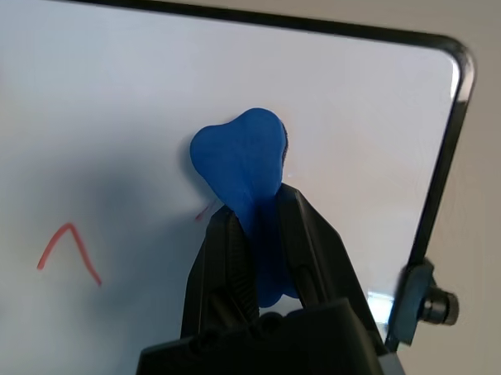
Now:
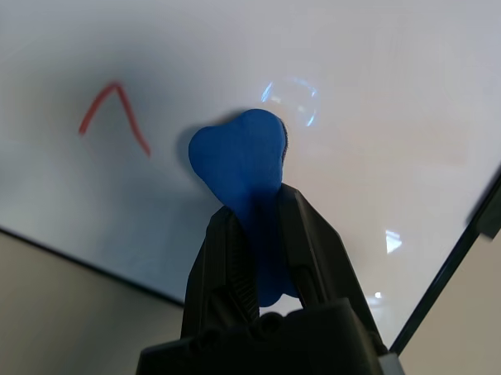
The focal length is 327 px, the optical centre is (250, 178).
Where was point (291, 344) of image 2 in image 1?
on the gripper
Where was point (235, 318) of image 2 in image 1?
on the gripper
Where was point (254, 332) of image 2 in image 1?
on the gripper
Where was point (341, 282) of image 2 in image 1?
on the gripper
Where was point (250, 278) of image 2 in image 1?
on the gripper
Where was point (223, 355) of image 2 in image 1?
on the gripper
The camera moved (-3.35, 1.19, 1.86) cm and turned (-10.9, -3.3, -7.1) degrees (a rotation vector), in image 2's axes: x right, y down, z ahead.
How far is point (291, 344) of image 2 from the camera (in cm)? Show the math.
Same point in image 1: it moves with the camera, so can't triangulate
Depth ≈ 6.1 cm
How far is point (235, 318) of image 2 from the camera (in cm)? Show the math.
Same point in image 1: it moves with the camera, so can't triangulate
Depth ≈ 9.1 cm
